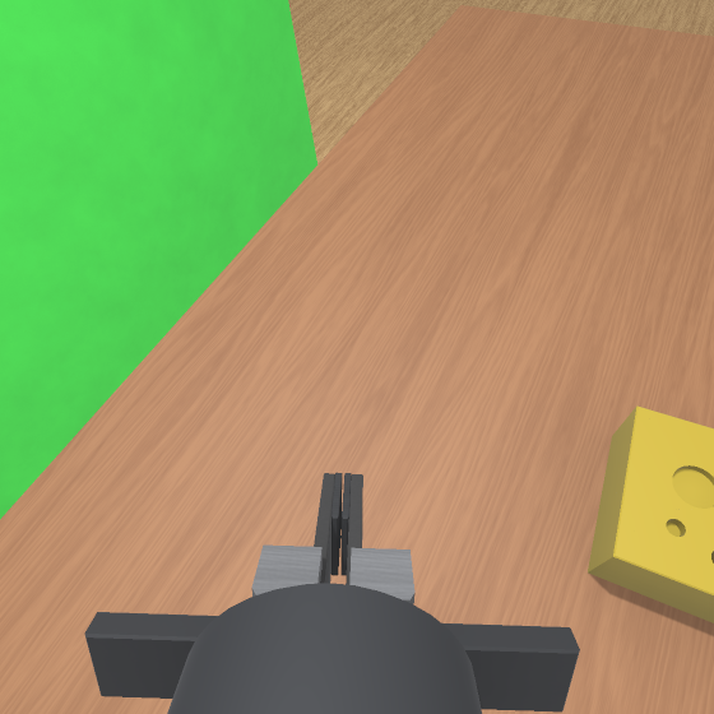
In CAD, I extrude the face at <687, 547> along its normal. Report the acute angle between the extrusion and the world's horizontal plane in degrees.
90 degrees.

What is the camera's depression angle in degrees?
56 degrees.

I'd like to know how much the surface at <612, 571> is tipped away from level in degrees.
90 degrees.

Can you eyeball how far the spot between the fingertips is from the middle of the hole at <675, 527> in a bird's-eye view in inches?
5 inches.

